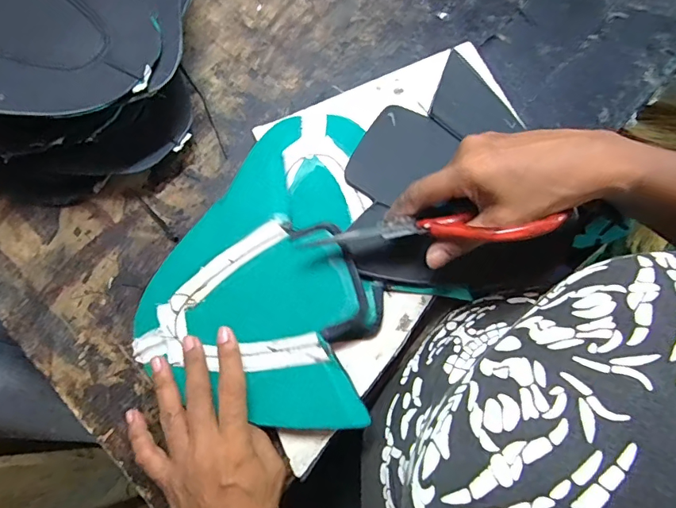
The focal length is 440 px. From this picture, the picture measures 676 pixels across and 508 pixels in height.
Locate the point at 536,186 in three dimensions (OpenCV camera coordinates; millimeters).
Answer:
(127, -43, 283)

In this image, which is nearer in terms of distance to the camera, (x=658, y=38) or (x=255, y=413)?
(x=255, y=413)

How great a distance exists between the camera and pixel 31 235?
403 millimetres

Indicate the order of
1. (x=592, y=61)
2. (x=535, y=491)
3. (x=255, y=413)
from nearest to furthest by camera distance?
(x=535, y=491) → (x=255, y=413) → (x=592, y=61)

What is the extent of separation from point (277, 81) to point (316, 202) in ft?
0.486

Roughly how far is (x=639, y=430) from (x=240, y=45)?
0.446 meters

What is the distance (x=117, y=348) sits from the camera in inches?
14.83

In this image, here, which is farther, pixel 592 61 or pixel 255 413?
pixel 592 61

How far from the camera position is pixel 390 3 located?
0.457 m

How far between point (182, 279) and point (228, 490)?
167 mm

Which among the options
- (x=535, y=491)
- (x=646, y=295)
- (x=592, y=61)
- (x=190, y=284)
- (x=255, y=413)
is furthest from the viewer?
(x=592, y=61)

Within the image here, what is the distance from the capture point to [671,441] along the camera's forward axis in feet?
0.580

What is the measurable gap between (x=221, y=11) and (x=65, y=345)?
356 millimetres

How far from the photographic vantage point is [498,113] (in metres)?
0.396

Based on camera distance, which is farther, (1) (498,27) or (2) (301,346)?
(1) (498,27)

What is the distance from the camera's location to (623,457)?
0.598ft

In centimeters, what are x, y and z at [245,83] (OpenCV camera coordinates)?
(-9.1, -16.8, 43.8)

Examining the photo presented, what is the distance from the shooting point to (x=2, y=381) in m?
0.493

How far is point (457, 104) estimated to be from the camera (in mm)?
398

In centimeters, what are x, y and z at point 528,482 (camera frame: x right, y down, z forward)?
(8.2, 9.9, 19.1)

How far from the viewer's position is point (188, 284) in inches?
14.53

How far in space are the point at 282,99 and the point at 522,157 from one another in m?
0.245

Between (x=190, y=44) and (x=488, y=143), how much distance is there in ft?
1.062
